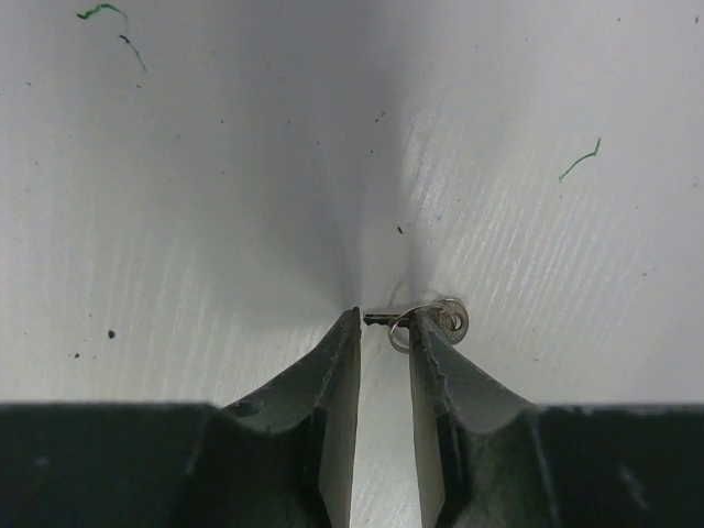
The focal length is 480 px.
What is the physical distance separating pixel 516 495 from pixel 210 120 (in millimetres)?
120

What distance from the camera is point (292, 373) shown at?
0.095m

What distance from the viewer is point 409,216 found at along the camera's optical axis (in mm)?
144

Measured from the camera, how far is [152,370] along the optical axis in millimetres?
158

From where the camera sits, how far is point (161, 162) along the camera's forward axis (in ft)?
0.437

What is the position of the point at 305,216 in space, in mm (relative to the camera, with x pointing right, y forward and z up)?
(-13, 142, 14)

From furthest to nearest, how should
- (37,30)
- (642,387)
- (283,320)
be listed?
(642,387), (283,320), (37,30)

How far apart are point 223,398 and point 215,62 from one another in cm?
10.5

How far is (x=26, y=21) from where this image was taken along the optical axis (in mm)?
119

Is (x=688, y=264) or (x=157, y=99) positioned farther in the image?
(x=688, y=264)

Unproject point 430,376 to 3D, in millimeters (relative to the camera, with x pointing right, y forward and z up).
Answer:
(16, 93, -22)

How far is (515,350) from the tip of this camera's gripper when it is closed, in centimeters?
5.3

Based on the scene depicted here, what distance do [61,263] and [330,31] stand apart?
10.0cm

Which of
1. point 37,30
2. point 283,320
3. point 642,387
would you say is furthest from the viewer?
point 642,387

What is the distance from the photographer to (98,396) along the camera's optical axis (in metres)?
0.160

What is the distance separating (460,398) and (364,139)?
0.081 meters

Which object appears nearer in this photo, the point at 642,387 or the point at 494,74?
the point at 494,74

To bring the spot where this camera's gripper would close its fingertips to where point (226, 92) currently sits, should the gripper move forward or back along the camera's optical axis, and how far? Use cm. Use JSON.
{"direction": "back", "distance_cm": 2.2}

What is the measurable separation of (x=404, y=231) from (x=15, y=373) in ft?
0.420

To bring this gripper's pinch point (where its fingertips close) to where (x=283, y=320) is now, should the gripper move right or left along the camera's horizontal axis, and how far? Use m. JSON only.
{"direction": "left", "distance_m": 0.032}

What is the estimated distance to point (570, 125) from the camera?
0.136m

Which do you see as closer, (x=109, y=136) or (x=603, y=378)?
(x=109, y=136)

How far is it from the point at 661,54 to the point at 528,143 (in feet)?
0.149

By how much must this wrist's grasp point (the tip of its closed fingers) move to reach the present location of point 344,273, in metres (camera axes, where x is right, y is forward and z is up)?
(-0.012, 0.000, 0.014)

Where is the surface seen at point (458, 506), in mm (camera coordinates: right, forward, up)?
(14, 60, -31)

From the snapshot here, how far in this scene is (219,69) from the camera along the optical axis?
12.5cm

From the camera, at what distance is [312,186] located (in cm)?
13.8
